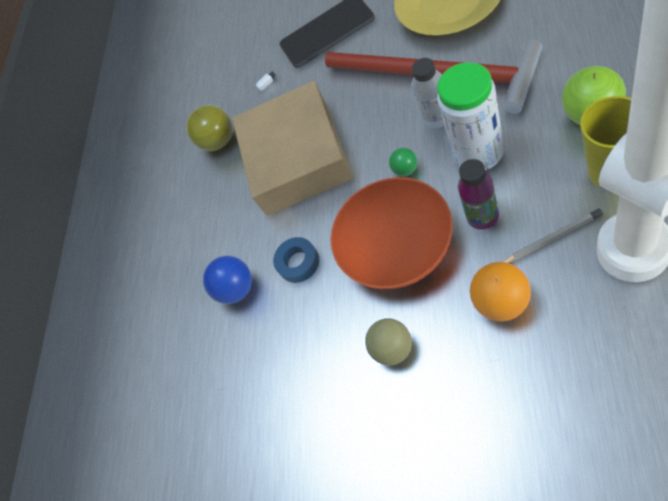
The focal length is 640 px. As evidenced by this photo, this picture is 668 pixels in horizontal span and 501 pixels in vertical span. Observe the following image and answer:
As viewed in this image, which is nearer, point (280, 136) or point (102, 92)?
point (280, 136)

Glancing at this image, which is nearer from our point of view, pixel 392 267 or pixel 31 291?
pixel 392 267

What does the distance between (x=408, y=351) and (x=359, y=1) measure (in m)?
0.630

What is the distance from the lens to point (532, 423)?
70.2 cm

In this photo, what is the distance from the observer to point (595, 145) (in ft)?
2.345

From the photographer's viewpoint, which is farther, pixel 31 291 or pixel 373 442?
pixel 31 291

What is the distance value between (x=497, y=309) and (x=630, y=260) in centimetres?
15.7

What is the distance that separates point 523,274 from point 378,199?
230 mm

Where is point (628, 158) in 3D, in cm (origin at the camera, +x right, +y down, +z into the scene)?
(26.5, -8.3, 57.2)

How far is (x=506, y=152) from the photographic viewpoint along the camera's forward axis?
86.5 centimetres

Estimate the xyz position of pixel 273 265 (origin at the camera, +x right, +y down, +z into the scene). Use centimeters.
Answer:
(-8.6, 2.2, 90.3)

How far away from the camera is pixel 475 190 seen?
29.59 inches

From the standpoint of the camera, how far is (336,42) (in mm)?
1053

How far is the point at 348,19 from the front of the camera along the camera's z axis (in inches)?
41.88

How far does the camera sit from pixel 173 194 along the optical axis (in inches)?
40.32

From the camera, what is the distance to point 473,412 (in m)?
0.727

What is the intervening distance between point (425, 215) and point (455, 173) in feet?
0.262
